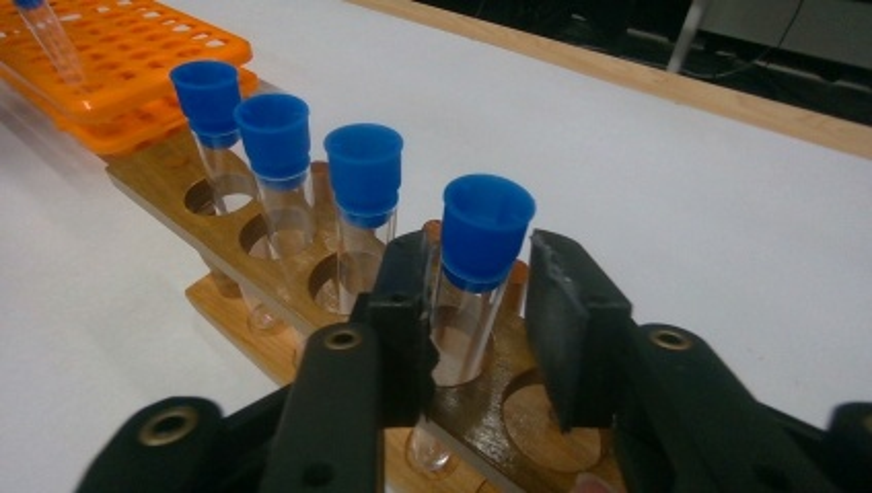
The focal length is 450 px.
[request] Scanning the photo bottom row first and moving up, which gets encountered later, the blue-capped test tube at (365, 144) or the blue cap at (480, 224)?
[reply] The blue-capped test tube
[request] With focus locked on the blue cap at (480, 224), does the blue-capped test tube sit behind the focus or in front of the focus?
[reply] Behind the focus
